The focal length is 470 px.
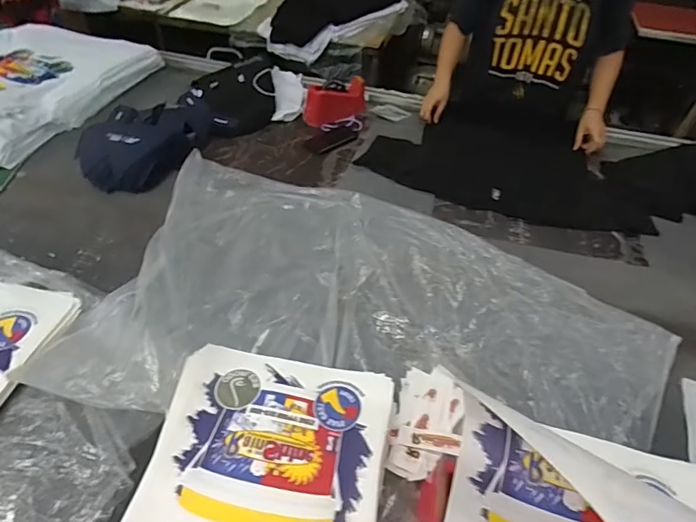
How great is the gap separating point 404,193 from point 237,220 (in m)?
0.453

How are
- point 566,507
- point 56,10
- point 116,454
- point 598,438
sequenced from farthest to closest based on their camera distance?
1. point 56,10
2. point 598,438
3. point 116,454
4. point 566,507

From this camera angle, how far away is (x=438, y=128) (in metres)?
1.507

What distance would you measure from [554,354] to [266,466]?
56.7cm

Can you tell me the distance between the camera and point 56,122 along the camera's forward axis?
1.319 m

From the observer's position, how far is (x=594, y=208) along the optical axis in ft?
4.153

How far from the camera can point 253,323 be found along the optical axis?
2.970 feet

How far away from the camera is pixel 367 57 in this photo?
91.90 inches

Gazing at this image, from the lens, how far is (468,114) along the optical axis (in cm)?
158.9

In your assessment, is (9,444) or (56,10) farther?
(56,10)

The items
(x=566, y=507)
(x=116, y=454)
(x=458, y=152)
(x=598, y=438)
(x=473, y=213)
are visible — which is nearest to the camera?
(x=566, y=507)

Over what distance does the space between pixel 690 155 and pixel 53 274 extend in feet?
5.932

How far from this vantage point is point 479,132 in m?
1.488

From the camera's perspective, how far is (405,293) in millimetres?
979

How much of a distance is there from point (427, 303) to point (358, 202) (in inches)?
13.07

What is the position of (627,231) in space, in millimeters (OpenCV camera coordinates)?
(744, -78, 1250)

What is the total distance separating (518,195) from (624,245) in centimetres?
28.8

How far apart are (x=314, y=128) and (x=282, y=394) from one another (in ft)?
3.073

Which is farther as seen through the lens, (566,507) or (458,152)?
(458,152)

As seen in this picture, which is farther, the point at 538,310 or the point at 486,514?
the point at 538,310

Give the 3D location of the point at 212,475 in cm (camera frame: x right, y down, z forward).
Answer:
(-19.7, 31.2, 68.3)

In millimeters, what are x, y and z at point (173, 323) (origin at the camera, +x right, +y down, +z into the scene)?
(-323, 115, 869)

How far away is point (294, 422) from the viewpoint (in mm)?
746
